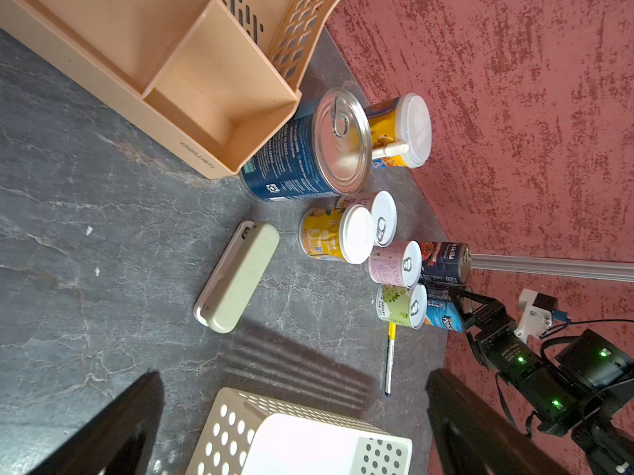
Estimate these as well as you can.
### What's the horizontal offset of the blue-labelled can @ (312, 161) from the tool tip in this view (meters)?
Right by 0.014 meters

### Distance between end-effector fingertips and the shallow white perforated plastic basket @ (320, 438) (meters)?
Roughly 0.375 meters

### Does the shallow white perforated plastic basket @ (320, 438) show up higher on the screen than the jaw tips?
No

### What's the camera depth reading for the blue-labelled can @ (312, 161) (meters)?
Roughly 0.219 meters

